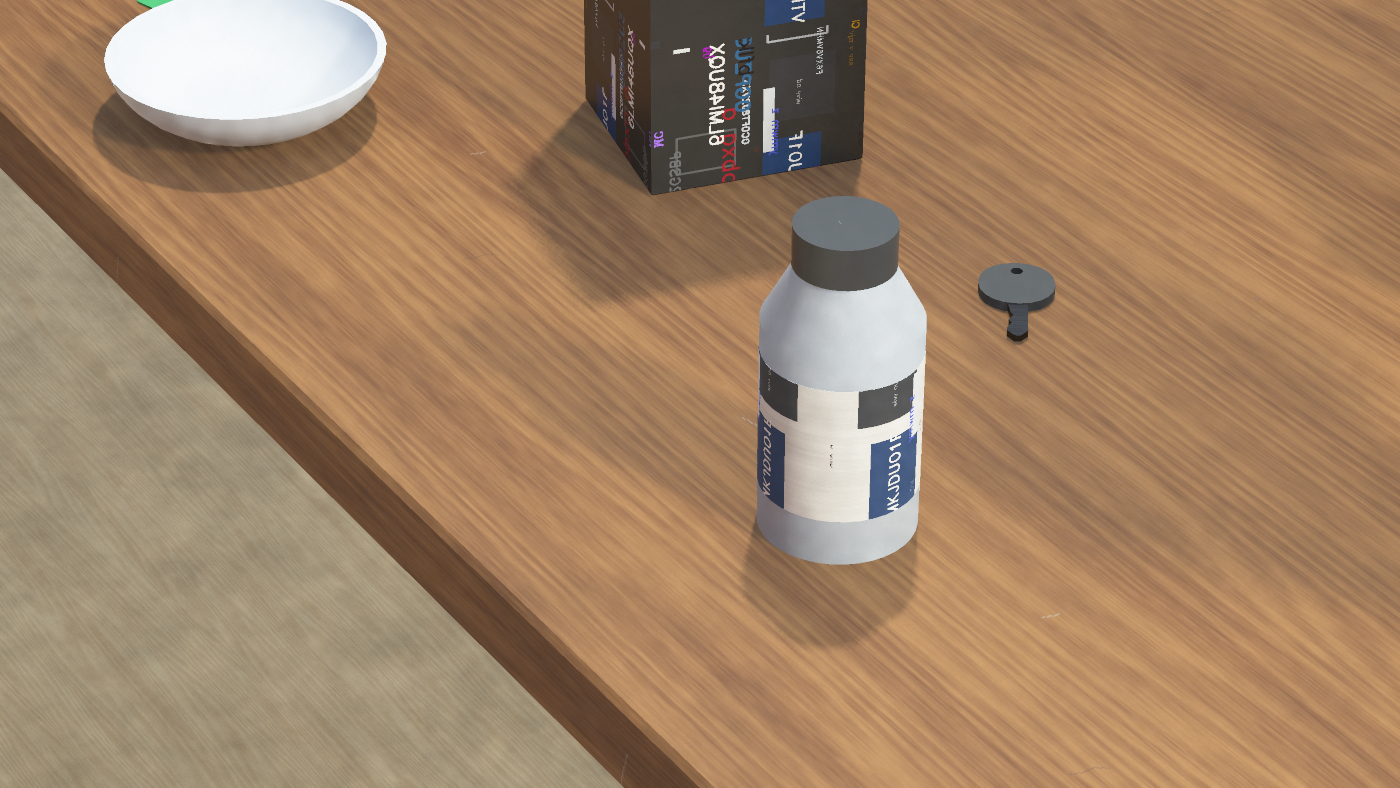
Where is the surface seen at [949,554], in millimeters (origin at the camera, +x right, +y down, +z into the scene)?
(72, 46, 1035)

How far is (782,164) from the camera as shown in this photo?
121.7cm

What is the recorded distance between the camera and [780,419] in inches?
39.86

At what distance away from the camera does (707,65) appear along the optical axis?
1.186m

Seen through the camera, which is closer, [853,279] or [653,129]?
[853,279]

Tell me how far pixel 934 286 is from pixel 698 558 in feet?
0.551

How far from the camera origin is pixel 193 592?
2.154 meters

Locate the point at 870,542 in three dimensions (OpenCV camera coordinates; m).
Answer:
(0.049, 0.043, 1.029)

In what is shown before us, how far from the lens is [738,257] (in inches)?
46.19

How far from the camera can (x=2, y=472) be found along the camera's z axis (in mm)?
2260

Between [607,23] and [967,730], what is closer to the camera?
[967,730]

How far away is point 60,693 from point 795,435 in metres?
1.144

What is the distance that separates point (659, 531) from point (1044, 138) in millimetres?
268

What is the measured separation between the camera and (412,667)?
209.3 centimetres

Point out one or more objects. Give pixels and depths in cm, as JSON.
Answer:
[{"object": "key", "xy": [1016, 293], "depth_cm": 114.9}, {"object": "bowl", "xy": [245, 67], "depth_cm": 127.3}]

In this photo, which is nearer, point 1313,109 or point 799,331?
point 799,331

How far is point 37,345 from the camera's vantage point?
2.384 meters

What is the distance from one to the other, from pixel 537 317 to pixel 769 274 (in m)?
0.079
